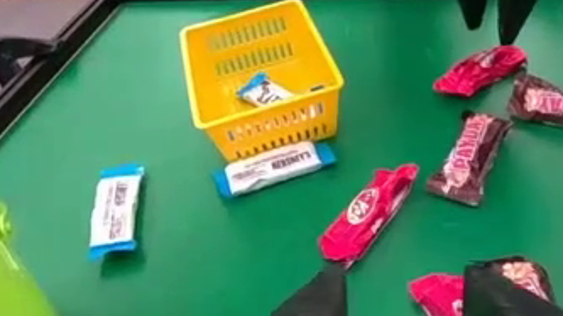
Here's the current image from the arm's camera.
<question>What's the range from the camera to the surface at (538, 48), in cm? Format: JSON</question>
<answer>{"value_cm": 48.2}</answer>
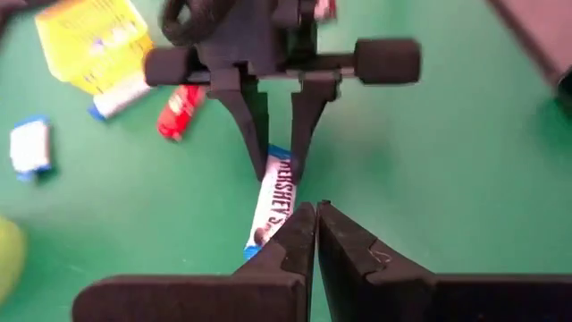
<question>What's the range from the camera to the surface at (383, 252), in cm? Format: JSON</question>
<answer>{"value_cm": 6.7}</answer>
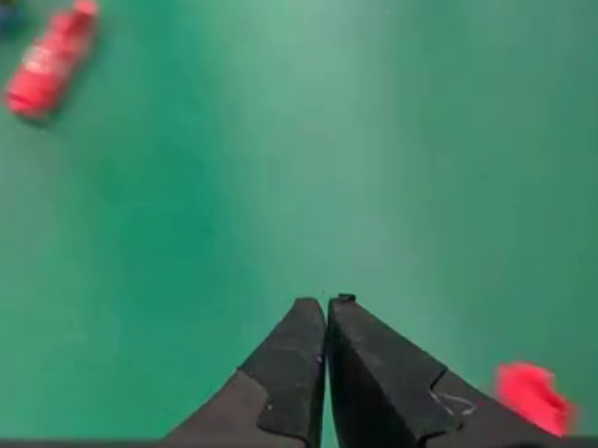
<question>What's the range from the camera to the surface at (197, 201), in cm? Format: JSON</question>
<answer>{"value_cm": 30.3}</answer>
